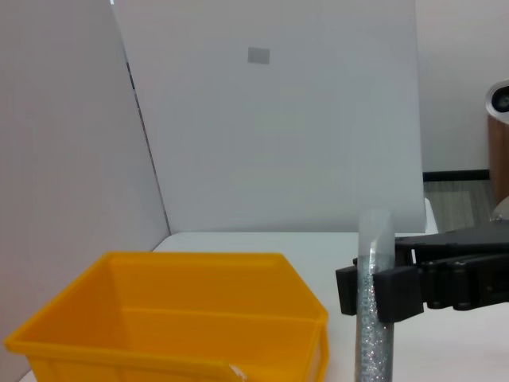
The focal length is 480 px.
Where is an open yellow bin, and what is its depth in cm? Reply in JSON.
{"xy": [158, 319], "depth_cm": 47.5}
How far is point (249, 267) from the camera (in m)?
0.42
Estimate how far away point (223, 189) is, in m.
0.75
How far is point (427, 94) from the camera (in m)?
2.49
